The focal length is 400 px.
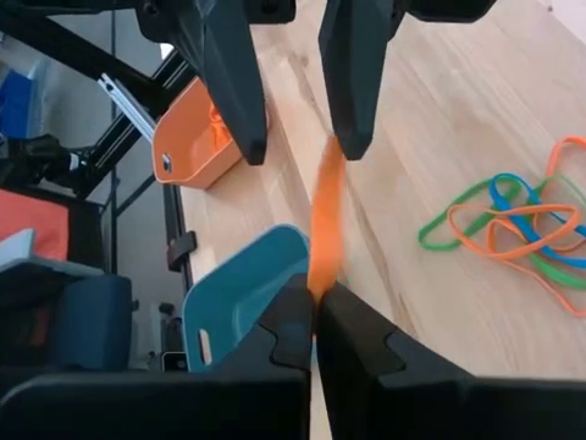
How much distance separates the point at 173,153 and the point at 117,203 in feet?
7.483

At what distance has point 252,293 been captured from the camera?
1.281ft

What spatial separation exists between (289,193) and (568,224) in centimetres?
24.1

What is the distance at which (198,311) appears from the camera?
373 millimetres

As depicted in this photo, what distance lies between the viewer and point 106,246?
2.425 meters

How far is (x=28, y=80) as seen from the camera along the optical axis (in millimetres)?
3820

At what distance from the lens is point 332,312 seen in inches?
3.27

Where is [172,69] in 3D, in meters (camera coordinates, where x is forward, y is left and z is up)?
(0.619, 0.191, 0.239)

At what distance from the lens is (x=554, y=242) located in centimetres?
24.8

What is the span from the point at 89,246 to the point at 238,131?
2539mm

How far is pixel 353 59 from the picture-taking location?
10.2cm

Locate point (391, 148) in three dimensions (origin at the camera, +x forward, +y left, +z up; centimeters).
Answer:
(34.3, -8.4, 6.1)

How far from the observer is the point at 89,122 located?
3.037 m

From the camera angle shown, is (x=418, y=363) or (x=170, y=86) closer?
(x=418, y=363)

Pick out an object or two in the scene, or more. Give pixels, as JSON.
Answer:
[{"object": "orange rubber band", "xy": [324, 220]}]

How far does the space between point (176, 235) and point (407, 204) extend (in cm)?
32.0

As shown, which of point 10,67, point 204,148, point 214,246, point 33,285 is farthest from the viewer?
point 10,67

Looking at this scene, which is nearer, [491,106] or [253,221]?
[491,106]
